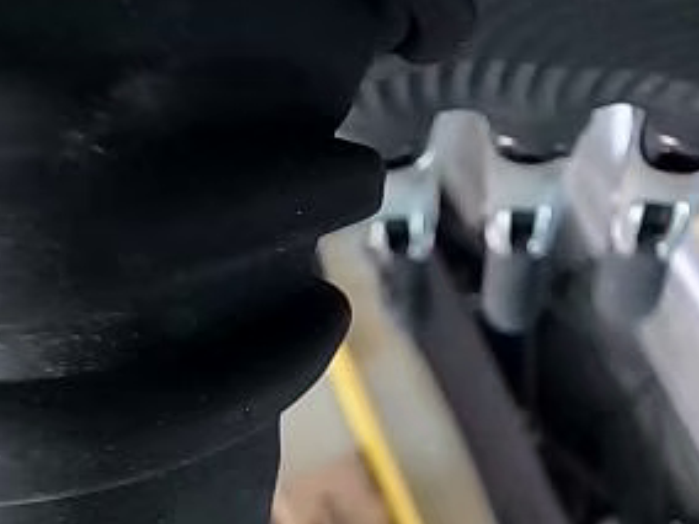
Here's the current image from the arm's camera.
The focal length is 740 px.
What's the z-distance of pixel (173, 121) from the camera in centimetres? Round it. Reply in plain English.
Approximately 6 centimetres.
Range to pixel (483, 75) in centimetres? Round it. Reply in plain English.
It's 9 centimetres away.
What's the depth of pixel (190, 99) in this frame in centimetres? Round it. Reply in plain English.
About 6 centimetres from the camera.
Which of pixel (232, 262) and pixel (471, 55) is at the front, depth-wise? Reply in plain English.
Pixel (232, 262) is closer to the camera.
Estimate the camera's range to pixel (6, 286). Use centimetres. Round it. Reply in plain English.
Estimated at 5 centimetres.
